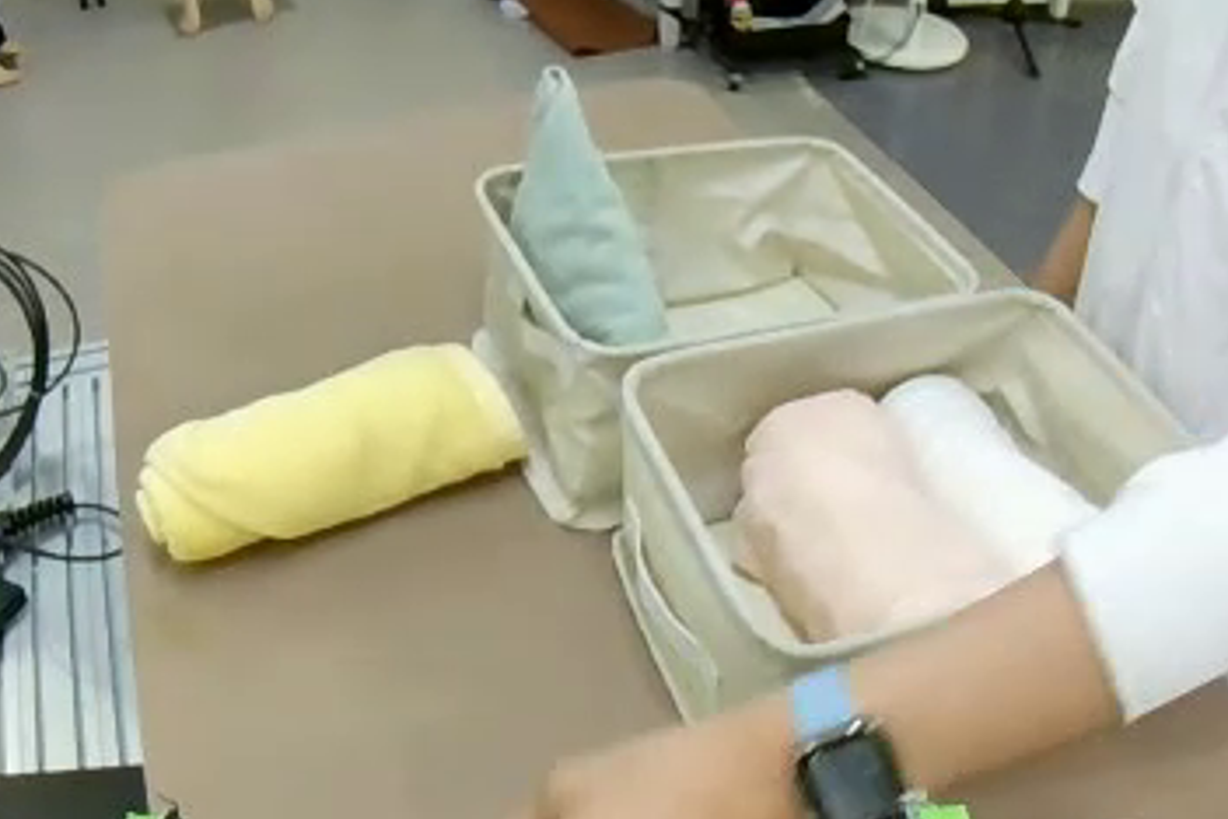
1. Planning a pinch grasp: is the yellow roll narrower than the 40 millimetres finger gap?
No
2. Length of the yellow roll (longest side)?
Roughly 229 millimetres at its longest.
